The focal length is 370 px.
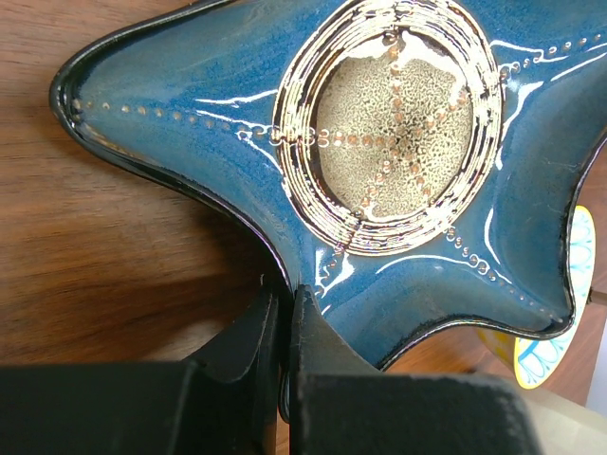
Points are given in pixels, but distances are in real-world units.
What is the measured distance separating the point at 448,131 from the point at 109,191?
0.443ft

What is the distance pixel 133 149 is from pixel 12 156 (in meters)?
0.031

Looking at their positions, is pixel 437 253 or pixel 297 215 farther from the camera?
pixel 437 253

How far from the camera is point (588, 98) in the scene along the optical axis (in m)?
0.157

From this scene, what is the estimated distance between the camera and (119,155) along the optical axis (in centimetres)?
10.8

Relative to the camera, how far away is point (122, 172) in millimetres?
118

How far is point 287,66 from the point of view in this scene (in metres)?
0.128

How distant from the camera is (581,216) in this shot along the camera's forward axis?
243 mm

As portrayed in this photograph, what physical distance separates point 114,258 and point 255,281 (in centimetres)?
5.6

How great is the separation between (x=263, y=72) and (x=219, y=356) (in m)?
0.093

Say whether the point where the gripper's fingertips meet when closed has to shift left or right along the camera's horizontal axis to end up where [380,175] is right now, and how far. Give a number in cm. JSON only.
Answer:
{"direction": "right", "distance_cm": 3.8}

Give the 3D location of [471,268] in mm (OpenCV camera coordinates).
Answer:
(78, 18, 177)

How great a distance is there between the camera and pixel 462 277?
17.5 cm

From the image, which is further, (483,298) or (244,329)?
(483,298)

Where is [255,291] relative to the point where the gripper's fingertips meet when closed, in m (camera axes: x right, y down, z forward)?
(-0.015, 0.002, 0.010)

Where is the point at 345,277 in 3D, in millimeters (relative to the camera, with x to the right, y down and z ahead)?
(15, 20, 157)

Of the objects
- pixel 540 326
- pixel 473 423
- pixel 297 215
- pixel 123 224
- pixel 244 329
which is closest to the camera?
pixel 473 423

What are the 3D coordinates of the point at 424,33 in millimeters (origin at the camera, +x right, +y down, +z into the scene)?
(45, -77, 143)

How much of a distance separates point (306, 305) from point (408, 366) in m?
0.161

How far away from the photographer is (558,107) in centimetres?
16.1

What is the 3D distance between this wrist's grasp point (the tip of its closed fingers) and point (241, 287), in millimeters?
21

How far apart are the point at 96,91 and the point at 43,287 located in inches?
2.38

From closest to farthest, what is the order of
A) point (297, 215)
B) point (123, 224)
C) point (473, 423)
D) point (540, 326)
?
1. point (473, 423)
2. point (123, 224)
3. point (297, 215)
4. point (540, 326)

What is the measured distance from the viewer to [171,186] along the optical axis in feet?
0.372

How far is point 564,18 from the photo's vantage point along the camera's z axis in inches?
5.96

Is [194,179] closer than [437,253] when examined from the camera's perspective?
Yes

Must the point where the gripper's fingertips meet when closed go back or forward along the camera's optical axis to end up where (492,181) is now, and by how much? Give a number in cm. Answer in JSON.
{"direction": "forward", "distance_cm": 2.4}
